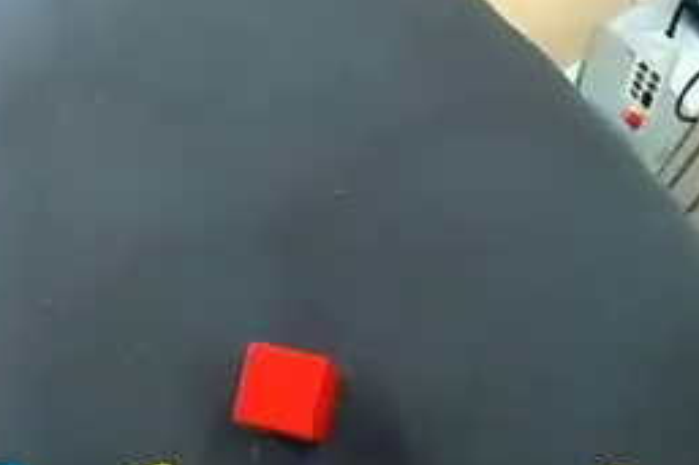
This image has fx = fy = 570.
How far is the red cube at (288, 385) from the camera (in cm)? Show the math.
Actual size ≈ 3.1 cm
Edges: (278, 434), (296, 352)
Size in the image = √((296 - 278)² + (434 - 352)²) = 84 px
Distance from the camera = focal length · actual size / size in the image = 570 · 3.1 / 84 = 21.0 cm
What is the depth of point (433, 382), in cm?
22.9
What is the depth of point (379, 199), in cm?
25.7
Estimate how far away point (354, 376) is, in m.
0.233
